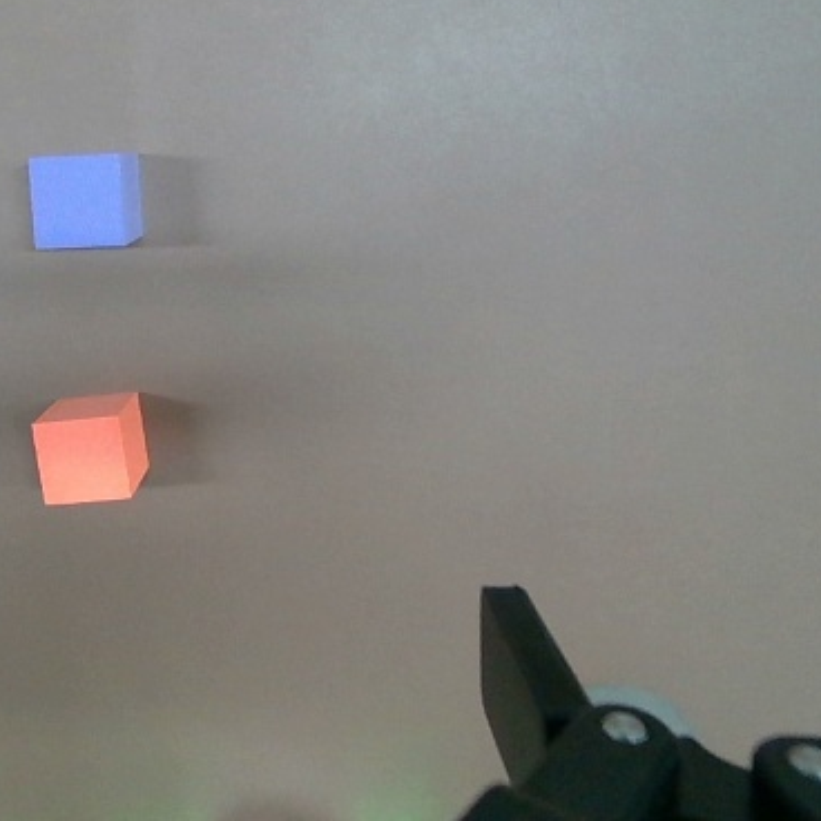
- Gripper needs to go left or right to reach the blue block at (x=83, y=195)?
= left
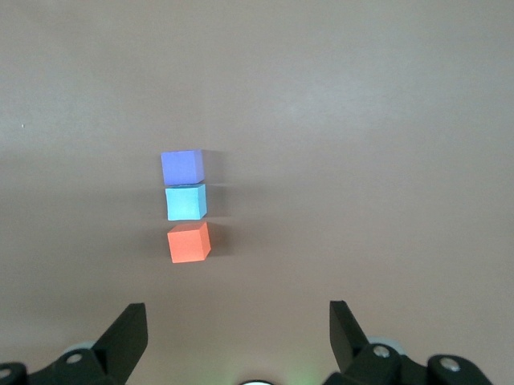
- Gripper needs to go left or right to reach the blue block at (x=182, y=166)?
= left
